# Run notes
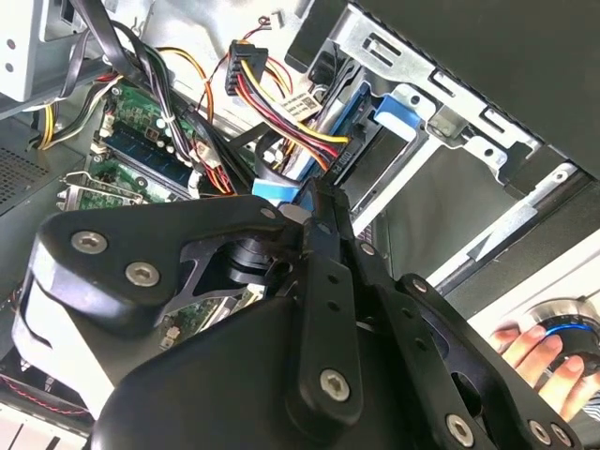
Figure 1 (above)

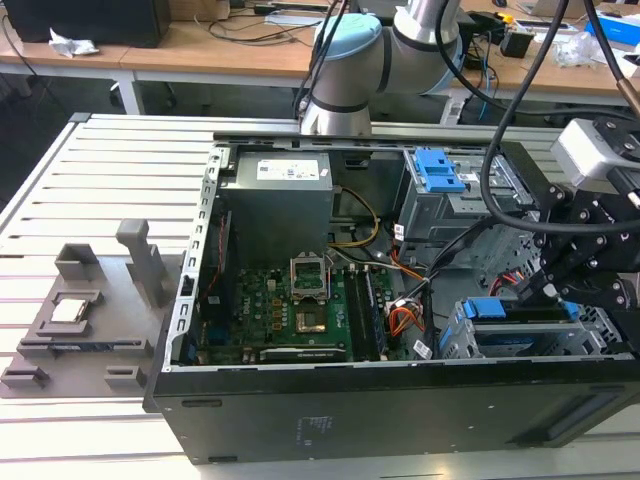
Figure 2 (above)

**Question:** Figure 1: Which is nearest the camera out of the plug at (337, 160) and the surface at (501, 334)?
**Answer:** the plug at (337, 160)

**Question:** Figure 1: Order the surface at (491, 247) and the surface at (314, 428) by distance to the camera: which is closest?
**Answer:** the surface at (314, 428)

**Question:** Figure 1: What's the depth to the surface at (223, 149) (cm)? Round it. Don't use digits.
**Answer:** twenty-six centimetres

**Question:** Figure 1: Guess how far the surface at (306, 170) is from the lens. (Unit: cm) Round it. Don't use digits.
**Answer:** seventeen centimetres

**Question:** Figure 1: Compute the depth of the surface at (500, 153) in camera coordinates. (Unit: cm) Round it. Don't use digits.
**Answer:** fourteen centimetres

